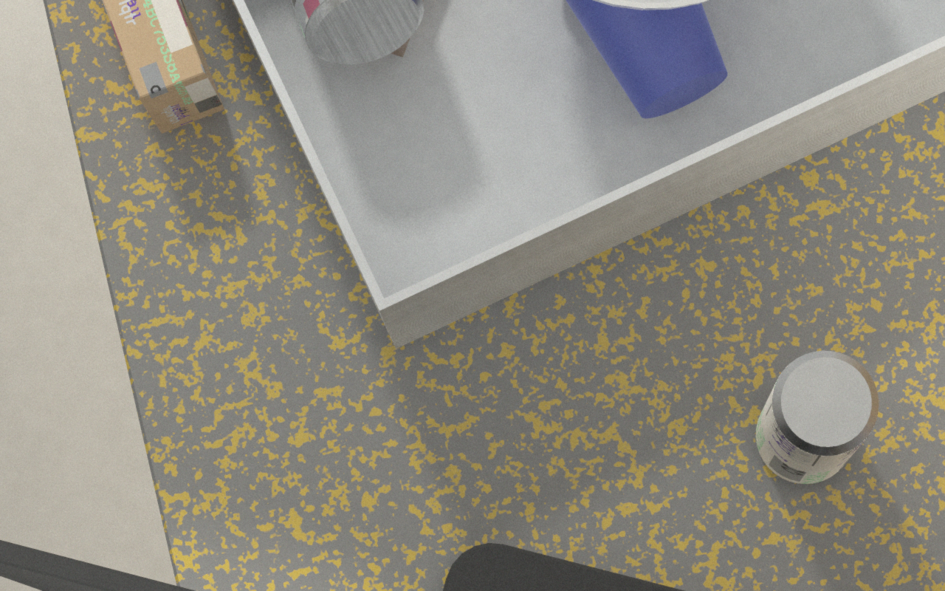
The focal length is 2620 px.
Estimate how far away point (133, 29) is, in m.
1.411
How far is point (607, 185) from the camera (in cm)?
146.3
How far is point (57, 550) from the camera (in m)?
2.101
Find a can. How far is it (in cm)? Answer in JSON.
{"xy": [816, 417], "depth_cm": 130.3}
